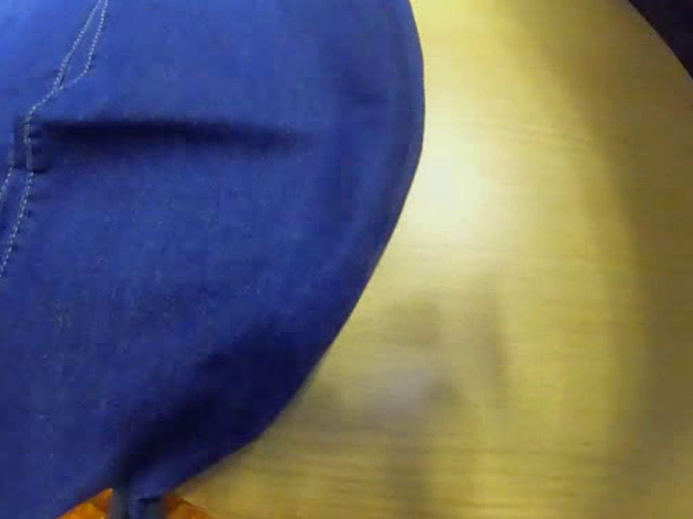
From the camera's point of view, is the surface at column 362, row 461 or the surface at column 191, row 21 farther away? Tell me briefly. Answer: The surface at column 191, row 21 is the more distant one.
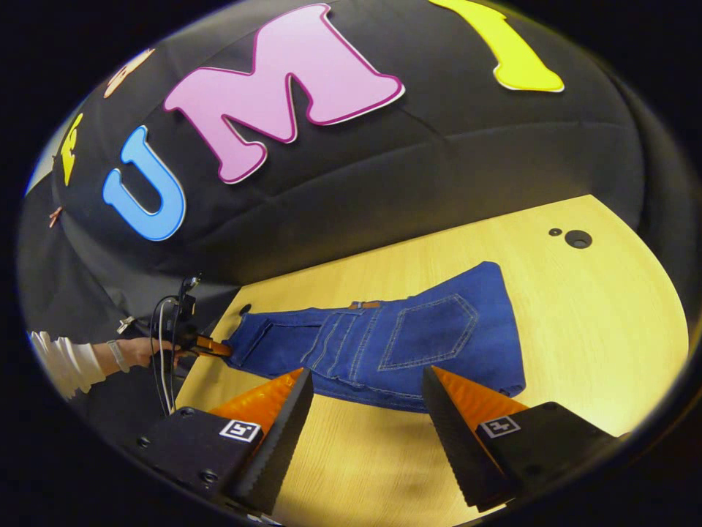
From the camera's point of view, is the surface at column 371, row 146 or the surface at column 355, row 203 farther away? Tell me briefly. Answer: The surface at column 355, row 203 is the more distant one.
